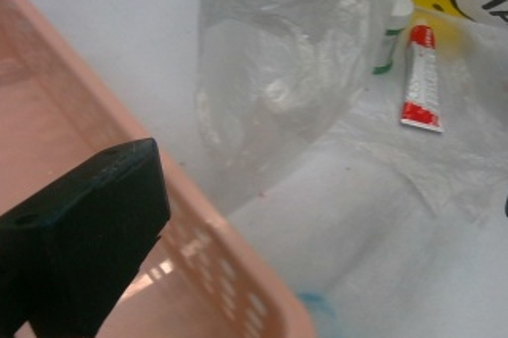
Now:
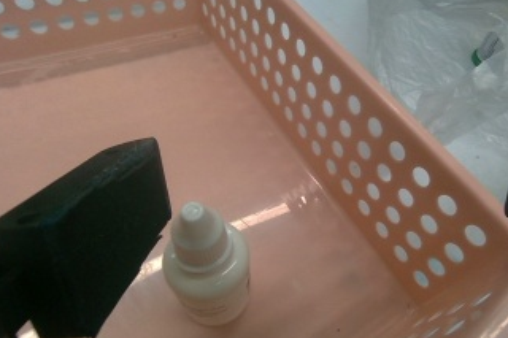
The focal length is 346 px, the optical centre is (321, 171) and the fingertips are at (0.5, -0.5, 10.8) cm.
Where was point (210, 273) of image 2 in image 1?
out of view
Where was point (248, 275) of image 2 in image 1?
out of view
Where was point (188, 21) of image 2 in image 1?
out of view
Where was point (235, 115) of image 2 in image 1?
[55, 163]
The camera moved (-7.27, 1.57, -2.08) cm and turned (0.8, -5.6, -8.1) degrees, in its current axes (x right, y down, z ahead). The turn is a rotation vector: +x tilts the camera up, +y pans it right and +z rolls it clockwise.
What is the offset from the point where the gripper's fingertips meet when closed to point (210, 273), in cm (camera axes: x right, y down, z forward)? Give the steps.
In image 1: out of view, so can't triangulate
Depth ≈ 11.3 cm
Right of the camera = (x - centre x) × depth / focal length = (210 - 321) × 11.3 / 346 = -3.6 cm
Down from the camera = (y - centre y) × depth / focal length = (273 - 171) × 11.3 / 346 = 3.3 cm
Offset = (right, down, depth) - fingertips = (-3.6, 3.3, 11.3) - (0.5, -0.5, 10.8) = (-4.1, 3.8, 0.5) cm
Between the fingers? no
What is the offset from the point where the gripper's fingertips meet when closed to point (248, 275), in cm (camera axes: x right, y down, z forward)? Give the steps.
In image 1: out of view, so can't triangulate
Depth ≈ 13.2 cm
Right of the camera = (x - centre x) × depth / focal length = (248 - 321) × 13.2 / 346 = -2.8 cm
Down from the camera = (y - centre y) × depth / focal length = (275 - 171) × 13.2 / 346 = 4.0 cm
Offset = (right, down, depth) - fingertips = (-2.8, 4.0, 13.2) - (0.5, -0.5, 10.8) = (-3.3, 4.5, 2.4) cm
Between the fingers? no
